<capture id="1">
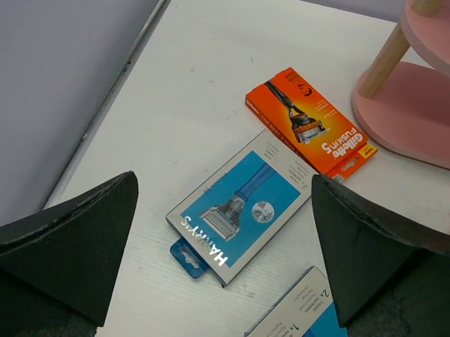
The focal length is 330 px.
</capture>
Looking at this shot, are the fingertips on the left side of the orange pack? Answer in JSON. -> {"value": true}
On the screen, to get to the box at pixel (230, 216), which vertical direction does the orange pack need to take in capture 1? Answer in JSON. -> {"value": "down"}
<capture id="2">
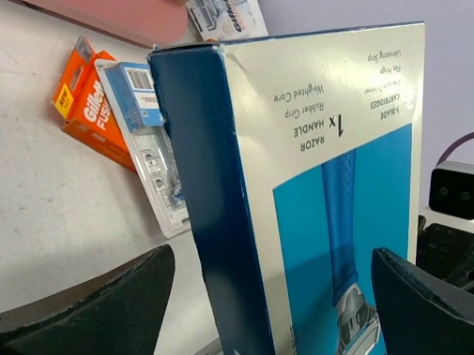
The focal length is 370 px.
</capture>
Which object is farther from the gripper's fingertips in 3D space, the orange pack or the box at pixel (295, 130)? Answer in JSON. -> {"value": "orange pack"}
